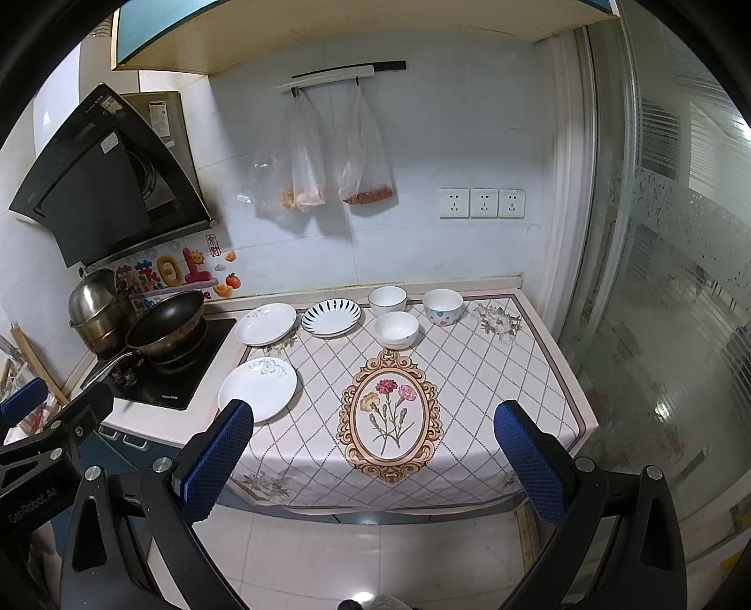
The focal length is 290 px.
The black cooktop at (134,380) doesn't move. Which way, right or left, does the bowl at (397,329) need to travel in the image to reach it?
Left

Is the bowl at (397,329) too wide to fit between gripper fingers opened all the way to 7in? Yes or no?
No

